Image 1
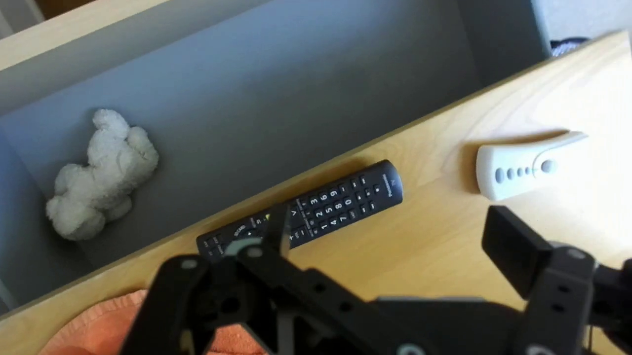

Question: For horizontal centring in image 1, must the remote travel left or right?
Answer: left

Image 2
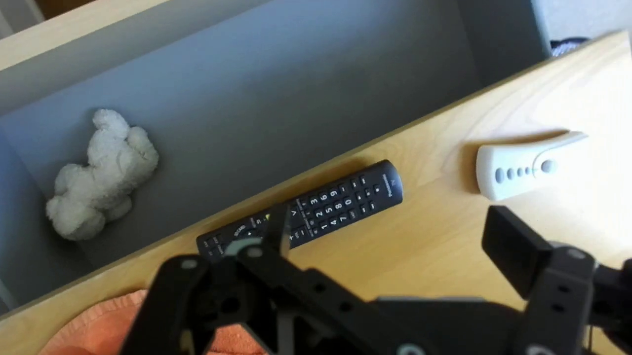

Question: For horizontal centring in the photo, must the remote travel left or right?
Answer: left

